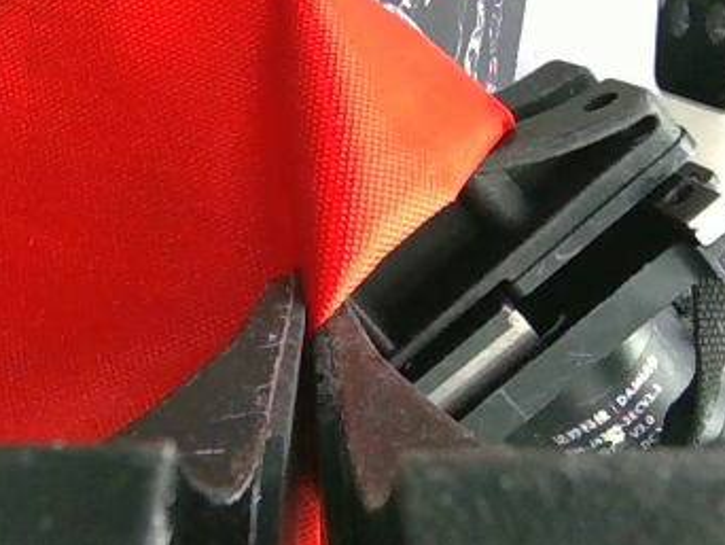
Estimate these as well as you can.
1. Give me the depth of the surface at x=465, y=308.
17.4 cm
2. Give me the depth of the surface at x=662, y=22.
21.8 cm
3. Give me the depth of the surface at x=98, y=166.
15.5 cm
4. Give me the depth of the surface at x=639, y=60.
74.2 cm
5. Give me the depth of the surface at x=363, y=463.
7.2 cm
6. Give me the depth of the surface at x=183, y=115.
15.1 cm
